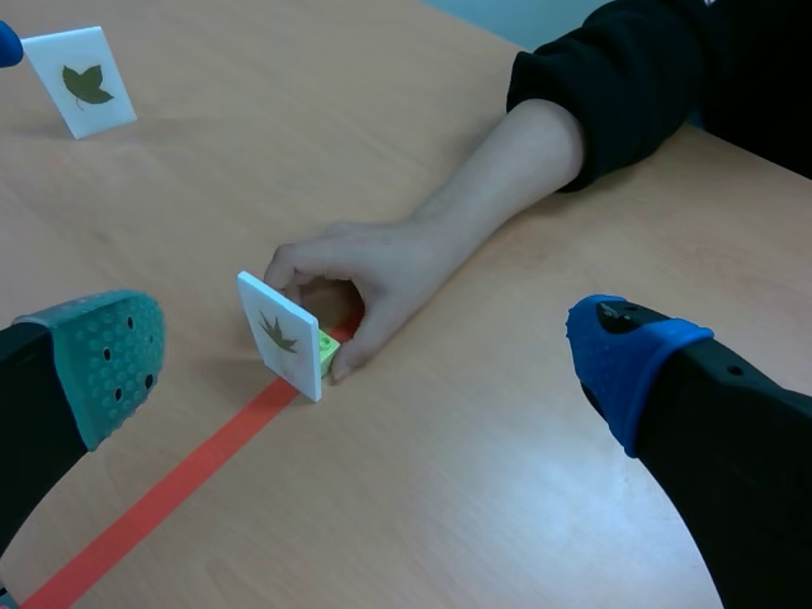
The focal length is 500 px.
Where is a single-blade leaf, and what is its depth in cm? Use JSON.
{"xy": [83, 80], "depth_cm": 44.3}
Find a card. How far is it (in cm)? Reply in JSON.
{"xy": [283, 335], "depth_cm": 30.5}
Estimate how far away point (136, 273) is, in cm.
40.1
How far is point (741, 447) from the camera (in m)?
0.071
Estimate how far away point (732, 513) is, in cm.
7.3
